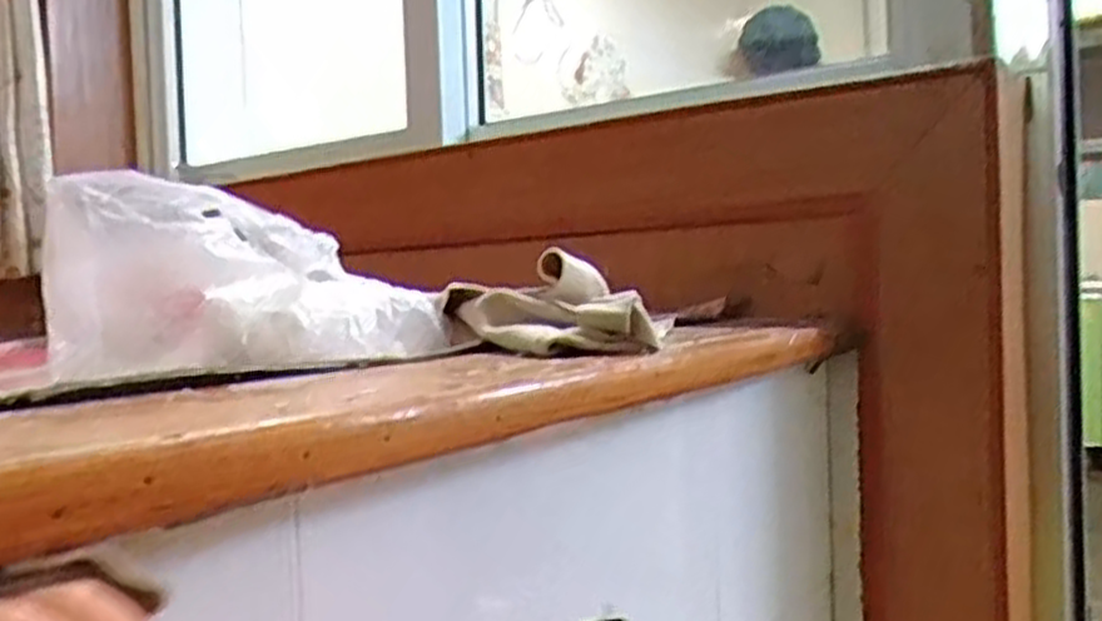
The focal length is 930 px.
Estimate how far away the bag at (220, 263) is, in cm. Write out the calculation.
Edge pixels: (46, 323), (439, 297)
Actual span ≈ 19.5 cm
Span in pixels = √((439 − 46)² + (323 − 297)²) = 394 px
Distance from the camera = focal length × actual span / span in pixels = 930 × 19.5 / 394 = 46.0 cm
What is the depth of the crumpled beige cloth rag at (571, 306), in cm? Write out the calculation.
Edge pixels: (442, 302), (641, 296)
Actual span ≈ 10.5 cm
Span in pixels = √((641 − 442)² + (302 − 296)²) = 199 px
Distance from the camera = focal length × actual span / span in pixels = 930 × 10.5 / 199 = 49.1 cm
